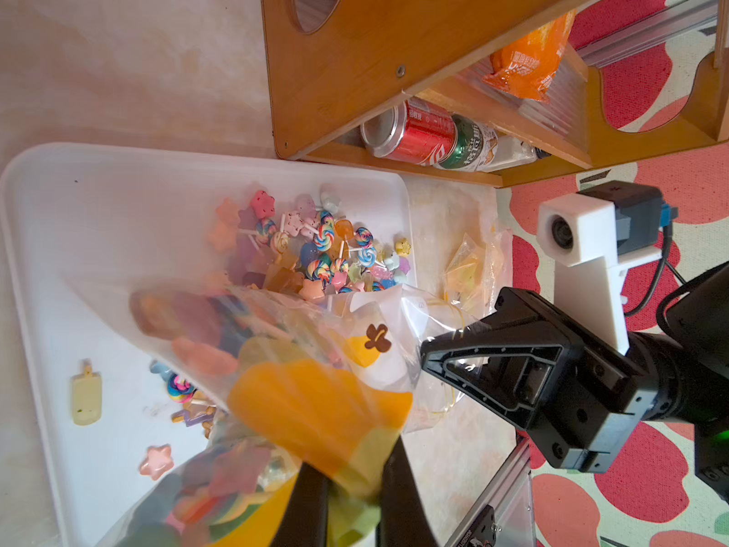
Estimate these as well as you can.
Q: Which is the more distant of pixel 595,105 and pixel 5,387?
A) pixel 595,105
B) pixel 5,387
A: A
Q: Who's farther from the camera here, pixel 303,258 or pixel 377,267?
A) pixel 303,258
B) pixel 377,267
A: B
Q: Is pixel 44,271 less than 100 mm out from the lens?
A) Yes
B) No
A: B
Q: Would you say pixel 98,480 lies more than 300 mm from where the camera is?
A) No
B) Yes
A: A
Q: Is pixel 246,237 less than 470 mm from the camera?
A) No
B) Yes
A: B
Q: what's the real distance pixel 595,105 to pixel 246,237
A) 1064 mm
B) 566 mm
A: B
Q: Can you estimate how far pixel 44,271 is from pixel 377,267?
A) 293 mm
B) 187 mm
A: A
